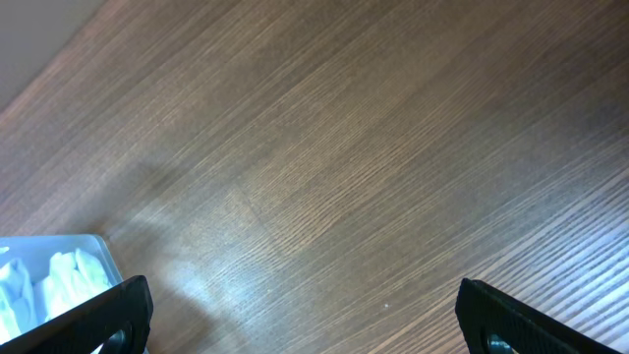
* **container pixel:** (83, 243)
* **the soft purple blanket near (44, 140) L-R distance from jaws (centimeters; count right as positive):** not found
